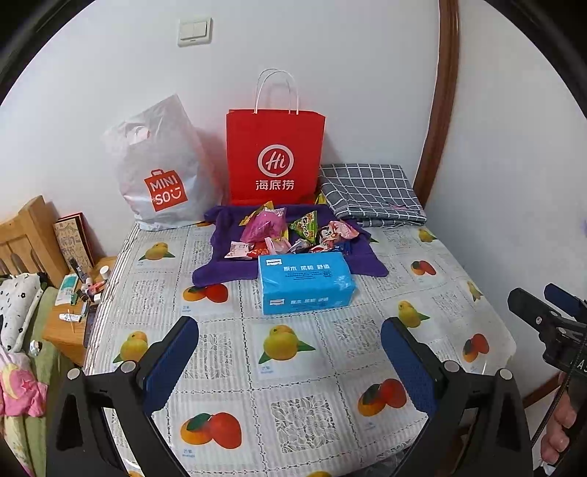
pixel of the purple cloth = 361,257
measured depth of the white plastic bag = 15.9 inches
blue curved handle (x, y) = no blue curved handle visible
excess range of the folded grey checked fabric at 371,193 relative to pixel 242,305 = 10.2 inches
